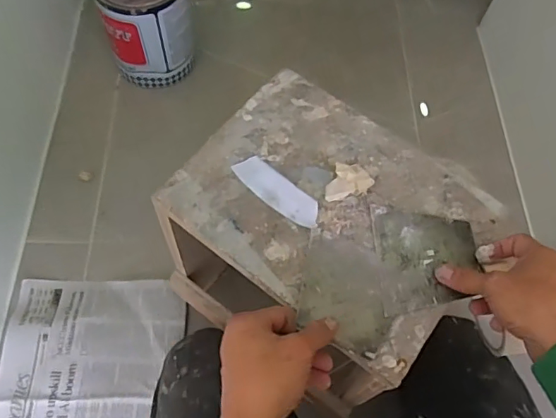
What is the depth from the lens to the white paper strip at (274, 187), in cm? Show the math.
Opposite edges: (234, 164), (316, 226)
True span parallel to the image plane ≈ 10.3 cm
Span in the image = √((316 - 234)² + (226 - 164)²) = 103 px
Focal length ≈ 500 px
Distance from the camera = focal length · true span / span in the image = 500 · 10.3 / 103 = 50.0 cm
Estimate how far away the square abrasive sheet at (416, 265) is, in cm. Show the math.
Opposite edges: (381, 267), (481, 267)
True span parallel to the image plane ≈ 9.6 cm
Span in the image = 481 - 381 = 100 px
Distance from the camera = focal length · true span / span in the image = 500 · 9.6 / 100 = 48.0 cm
